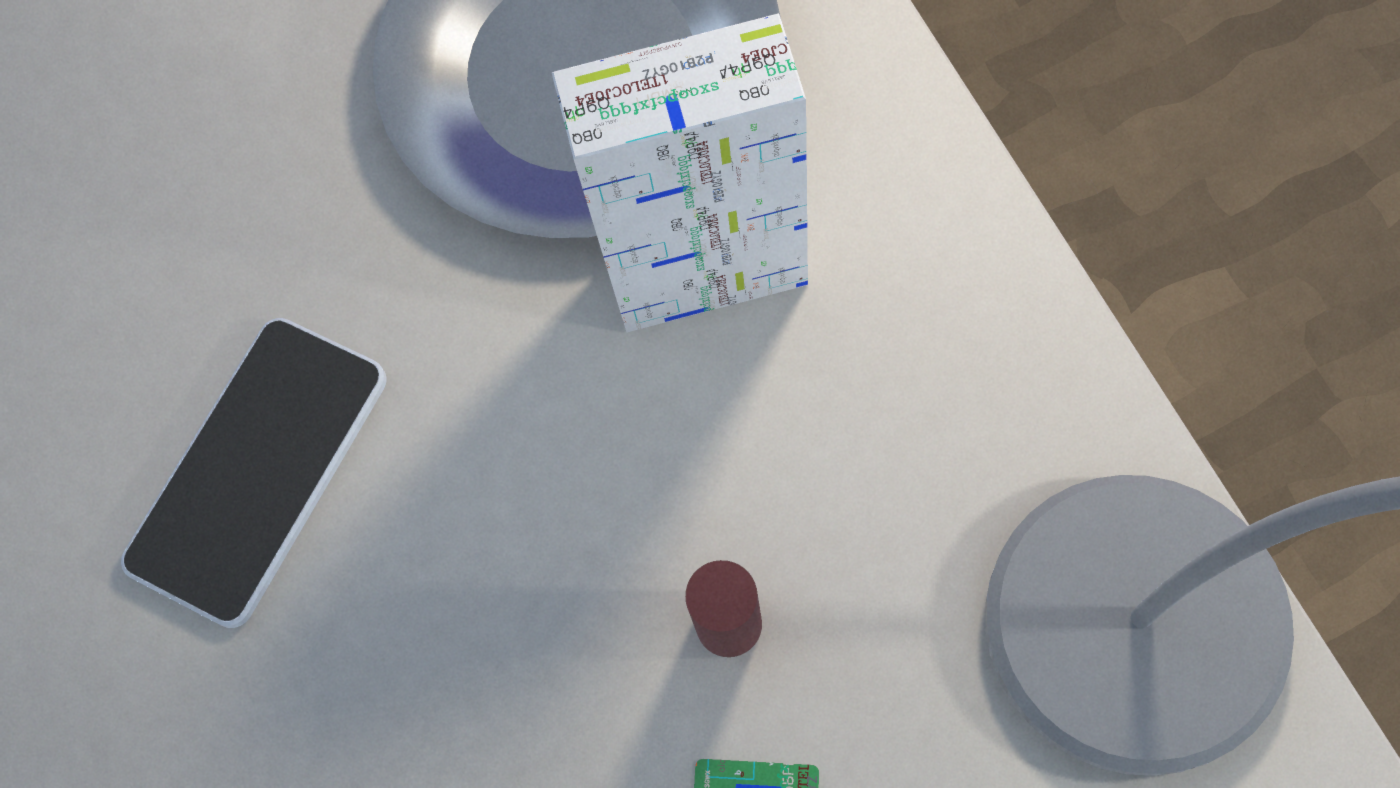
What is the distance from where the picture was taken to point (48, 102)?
0.837m

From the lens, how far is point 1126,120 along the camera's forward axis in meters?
1.628

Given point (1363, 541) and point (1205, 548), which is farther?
point (1363, 541)

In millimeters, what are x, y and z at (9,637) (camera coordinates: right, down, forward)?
(-319, 113, 745)

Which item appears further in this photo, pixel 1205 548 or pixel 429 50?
pixel 429 50

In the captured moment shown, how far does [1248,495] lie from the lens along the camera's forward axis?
4.905ft

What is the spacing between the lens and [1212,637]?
69.1 cm

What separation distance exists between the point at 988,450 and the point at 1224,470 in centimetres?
84.2

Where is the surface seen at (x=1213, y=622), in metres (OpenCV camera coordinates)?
(0.221, 0.098, 0.693)

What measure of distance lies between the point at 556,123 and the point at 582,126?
0.207 m

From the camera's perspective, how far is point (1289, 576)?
146.8 centimetres

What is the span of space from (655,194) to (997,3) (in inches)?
44.65

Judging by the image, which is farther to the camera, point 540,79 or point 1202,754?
point 540,79

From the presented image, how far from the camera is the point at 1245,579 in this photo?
698 mm

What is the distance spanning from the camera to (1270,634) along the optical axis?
2.262 feet

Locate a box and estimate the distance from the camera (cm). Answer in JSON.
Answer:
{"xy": [693, 169], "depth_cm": 63.5}

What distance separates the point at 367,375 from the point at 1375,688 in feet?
3.424

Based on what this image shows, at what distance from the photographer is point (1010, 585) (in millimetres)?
704
